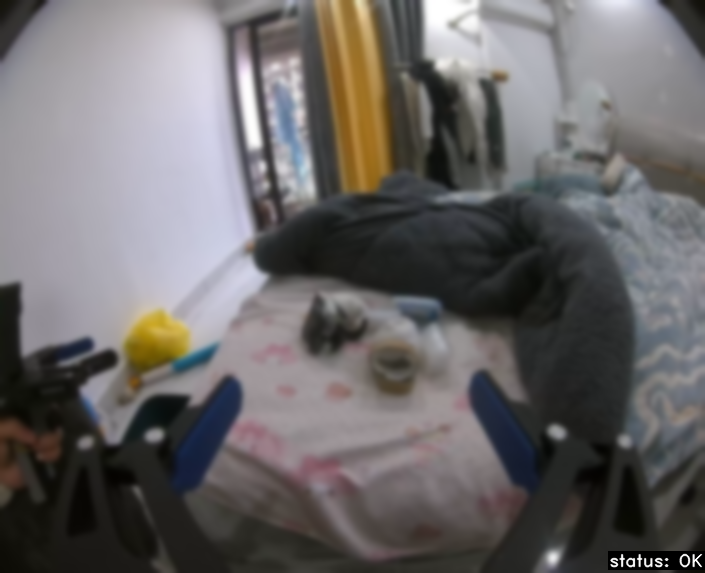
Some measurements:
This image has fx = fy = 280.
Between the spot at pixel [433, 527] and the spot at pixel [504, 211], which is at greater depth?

the spot at pixel [504, 211]

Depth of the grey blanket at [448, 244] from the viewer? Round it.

45 cm

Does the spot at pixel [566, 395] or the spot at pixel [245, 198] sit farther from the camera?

the spot at pixel [245, 198]

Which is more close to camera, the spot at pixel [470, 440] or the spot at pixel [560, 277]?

the spot at pixel [470, 440]

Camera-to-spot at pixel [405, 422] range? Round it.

26 cm

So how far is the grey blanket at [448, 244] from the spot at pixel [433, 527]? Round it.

41 cm

